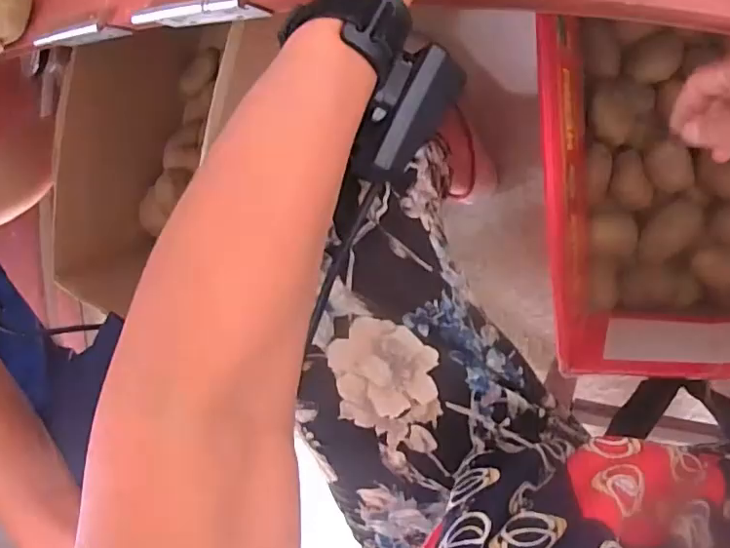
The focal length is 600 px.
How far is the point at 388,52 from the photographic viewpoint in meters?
0.238

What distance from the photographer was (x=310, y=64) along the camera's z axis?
21.4cm

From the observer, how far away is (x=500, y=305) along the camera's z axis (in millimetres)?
730

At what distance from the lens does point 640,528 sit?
9.84 inches

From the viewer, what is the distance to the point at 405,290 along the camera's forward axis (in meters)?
0.322

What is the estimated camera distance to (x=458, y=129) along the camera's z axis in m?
0.641

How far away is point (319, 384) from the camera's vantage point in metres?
0.320
